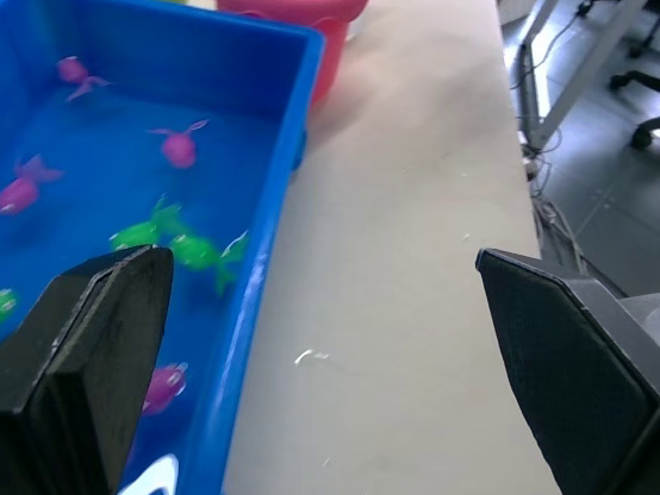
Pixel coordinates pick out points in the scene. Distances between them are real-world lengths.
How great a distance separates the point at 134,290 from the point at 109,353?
14 millimetres

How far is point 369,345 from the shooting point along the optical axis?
242mm

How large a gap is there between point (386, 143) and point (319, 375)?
7.62 inches

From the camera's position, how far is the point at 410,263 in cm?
28.2

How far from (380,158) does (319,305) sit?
137 millimetres

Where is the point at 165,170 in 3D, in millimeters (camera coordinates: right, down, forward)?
(-99, -46, 277)

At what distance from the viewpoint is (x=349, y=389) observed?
0.225 m

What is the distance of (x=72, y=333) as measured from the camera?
60 mm

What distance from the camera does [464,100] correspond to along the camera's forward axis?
1.328 ft

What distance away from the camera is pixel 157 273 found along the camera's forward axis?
90mm

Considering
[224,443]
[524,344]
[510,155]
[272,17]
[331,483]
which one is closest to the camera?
[524,344]

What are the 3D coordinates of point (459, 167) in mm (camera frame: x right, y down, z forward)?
(95, -60, 348)

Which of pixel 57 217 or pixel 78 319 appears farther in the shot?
pixel 57 217

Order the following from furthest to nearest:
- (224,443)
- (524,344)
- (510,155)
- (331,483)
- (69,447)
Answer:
1. (510,155)
2. (331,483)
3. (224,443)
4. (524,344)
5. (69,447)

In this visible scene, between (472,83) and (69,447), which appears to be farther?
(472,83)

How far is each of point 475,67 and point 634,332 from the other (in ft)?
1.408

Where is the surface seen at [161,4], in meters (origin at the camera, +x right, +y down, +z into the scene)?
(-0.105, -0.151, 0.280)

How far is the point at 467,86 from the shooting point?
0.419m

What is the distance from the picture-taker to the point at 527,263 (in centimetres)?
8.7

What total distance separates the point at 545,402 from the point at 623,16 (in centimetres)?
132.3

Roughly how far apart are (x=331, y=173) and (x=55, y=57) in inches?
7.66

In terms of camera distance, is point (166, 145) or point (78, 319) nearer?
point (78, 319)

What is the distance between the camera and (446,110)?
0.392 m
